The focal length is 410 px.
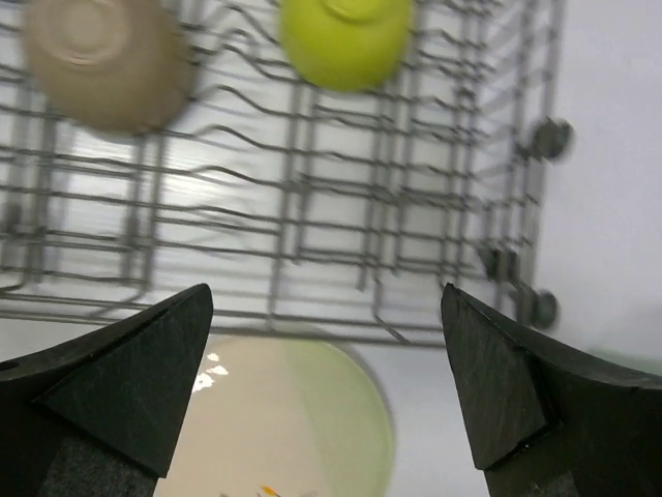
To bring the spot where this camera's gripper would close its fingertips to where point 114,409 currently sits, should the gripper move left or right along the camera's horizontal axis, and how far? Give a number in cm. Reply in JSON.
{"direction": "left", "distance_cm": 4.3}

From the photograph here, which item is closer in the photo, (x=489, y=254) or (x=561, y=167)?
(x=489, y=254)

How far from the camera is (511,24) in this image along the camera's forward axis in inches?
14.55

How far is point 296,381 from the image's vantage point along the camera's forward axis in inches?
13.20

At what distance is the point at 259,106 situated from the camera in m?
0.333

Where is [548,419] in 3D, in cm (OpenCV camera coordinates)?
(3.7, 3.1, 7.2)

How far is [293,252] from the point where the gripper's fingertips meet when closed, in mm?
192

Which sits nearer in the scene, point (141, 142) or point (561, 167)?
point (141, 142)

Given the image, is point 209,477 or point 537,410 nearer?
point 537,410

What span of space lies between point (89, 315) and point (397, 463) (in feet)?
0.934

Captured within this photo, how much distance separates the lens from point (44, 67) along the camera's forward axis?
256 mm

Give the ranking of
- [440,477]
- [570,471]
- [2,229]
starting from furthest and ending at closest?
[440,477] → [2,229] → [570,471]

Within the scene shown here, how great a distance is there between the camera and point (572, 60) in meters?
0.380

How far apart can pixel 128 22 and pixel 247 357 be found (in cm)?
25.2

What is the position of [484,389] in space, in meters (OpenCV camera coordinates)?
(0.037, 0.037, 0.104)

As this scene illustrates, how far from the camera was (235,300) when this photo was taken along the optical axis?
0.332 m

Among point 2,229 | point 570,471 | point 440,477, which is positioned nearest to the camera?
point 570,471

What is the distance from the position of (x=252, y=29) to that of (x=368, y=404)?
1.072 ft

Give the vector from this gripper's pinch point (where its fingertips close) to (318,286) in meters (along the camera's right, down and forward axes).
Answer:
(-0.012, 0.015, 0.193)

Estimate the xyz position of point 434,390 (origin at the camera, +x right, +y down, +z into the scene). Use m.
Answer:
(0.085, 0.128, 0.360)

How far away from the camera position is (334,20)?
0.282m

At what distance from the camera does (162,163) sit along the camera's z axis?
32.2 centimetres

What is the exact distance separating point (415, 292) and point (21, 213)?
31.8 centimetres

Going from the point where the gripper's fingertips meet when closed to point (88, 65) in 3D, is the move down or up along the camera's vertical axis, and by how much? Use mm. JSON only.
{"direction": "up", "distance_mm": 132}

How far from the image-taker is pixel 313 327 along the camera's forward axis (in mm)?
341

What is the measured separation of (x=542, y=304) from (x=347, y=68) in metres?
0.220

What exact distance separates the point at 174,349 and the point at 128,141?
0.258m
